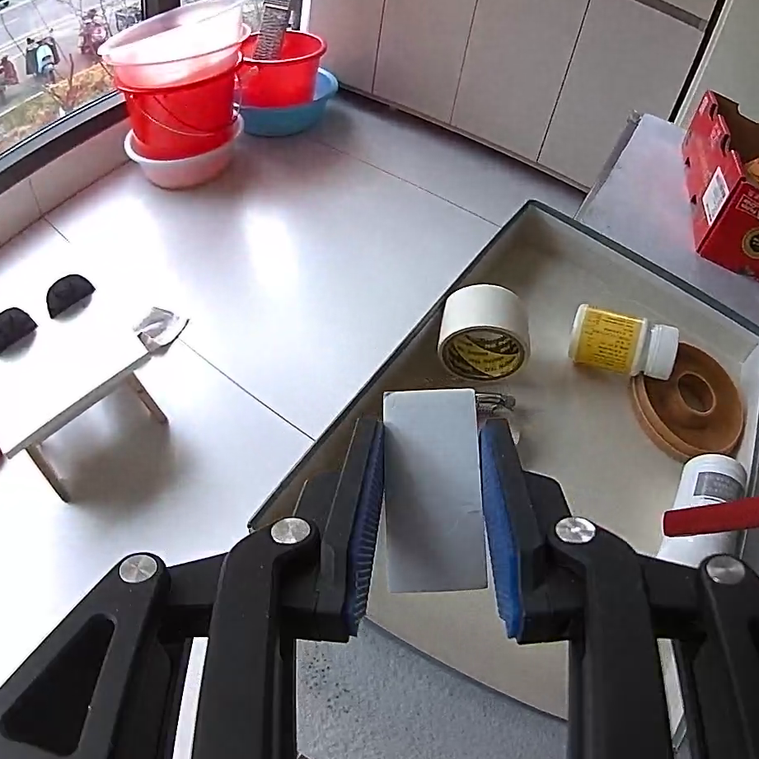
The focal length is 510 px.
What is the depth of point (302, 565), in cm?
7.5
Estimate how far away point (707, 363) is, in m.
0.30
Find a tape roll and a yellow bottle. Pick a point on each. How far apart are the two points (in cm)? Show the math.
Tape roll: at (485, 323), depth ≈ 24.5 cm
Yellow bottle: at (632, 345), depth ≈ 26.4 cm
Gap across the image ≈ 8.6 cm
Depth gap = 26.4 − 24.5 = 1.9 cm
Straight-line distance = √(gap across the image² + depth gap²) = √(8.6² + 1.9²) = 8.8 cm
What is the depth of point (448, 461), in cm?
11.7
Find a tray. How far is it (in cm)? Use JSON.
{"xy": [582, 435], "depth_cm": 26.5}
